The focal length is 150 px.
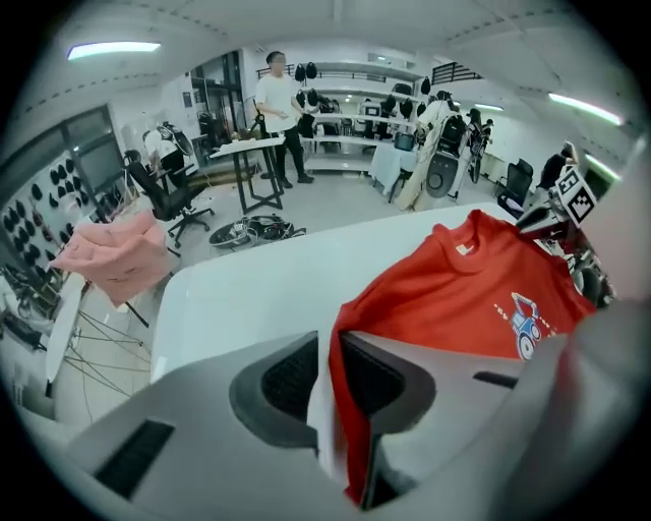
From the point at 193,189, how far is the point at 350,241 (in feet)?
6.473

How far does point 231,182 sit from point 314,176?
1.625 meters

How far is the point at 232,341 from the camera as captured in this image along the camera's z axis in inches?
4.22

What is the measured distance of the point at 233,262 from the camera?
167 millimetres

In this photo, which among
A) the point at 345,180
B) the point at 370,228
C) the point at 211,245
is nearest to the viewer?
the point at 370,228

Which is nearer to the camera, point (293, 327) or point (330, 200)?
point (293, 327)

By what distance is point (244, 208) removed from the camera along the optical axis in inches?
63.41

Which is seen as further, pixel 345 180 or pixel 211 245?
pixel 345 180

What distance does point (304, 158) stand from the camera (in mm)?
2779

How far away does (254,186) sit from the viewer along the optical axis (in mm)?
2324

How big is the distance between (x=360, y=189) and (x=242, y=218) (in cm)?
165.8

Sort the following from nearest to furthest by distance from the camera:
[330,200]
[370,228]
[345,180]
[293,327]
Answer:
[293,327], [370,228], [330,200], [345,180]

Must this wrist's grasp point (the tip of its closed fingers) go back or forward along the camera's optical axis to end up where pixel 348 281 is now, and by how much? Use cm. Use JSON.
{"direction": "forward", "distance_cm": 4.2}

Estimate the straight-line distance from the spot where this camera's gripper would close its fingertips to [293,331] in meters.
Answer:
0.038

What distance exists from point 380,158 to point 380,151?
4.00 inches

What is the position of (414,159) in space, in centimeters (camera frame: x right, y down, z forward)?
(100.5, -114.2, 148.1)

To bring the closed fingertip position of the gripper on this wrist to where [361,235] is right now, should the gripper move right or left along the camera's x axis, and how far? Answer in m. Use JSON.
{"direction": "right", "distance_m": 0.036}

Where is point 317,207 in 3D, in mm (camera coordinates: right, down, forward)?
(-127, -602, 1802)

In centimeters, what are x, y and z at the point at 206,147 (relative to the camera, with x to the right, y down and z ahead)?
(-344.2, -312.0, 311.2)

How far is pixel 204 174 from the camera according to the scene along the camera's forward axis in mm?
2598

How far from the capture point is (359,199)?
76.54 inches

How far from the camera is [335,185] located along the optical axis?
7.398 ft

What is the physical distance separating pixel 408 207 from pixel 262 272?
2.089 metres

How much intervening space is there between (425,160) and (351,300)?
73.28 inches

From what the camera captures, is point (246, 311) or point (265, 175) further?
point (265, 175)

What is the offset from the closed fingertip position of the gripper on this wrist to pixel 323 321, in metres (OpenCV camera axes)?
(-0.012, 0.001, 0.015)

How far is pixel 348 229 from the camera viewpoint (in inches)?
8.23
